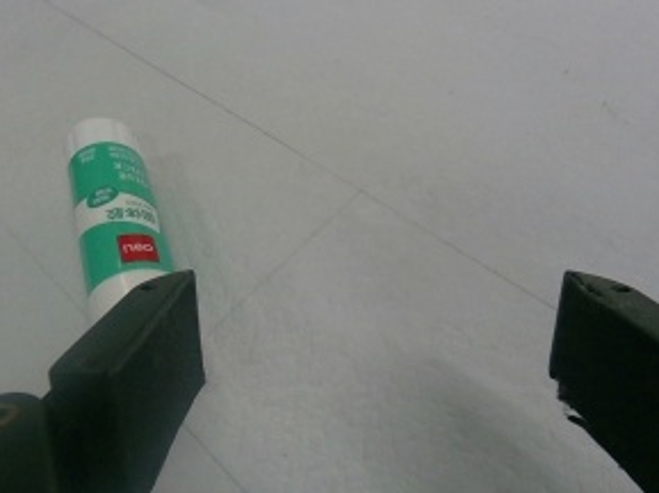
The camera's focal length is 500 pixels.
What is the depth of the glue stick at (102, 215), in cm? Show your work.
True size ~ 2.4 cm
Edge pixels: (73, 223), (155, 202)
Size in the image = sqrt((155 - 73)**2 + (223 - 202)**2) = 85 px
Depth = focal length * true size / size in the image = 500 * 2.4 / 85 = 14.1 cm
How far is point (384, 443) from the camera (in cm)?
12.8
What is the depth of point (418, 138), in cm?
18.5
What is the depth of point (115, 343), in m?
0.070
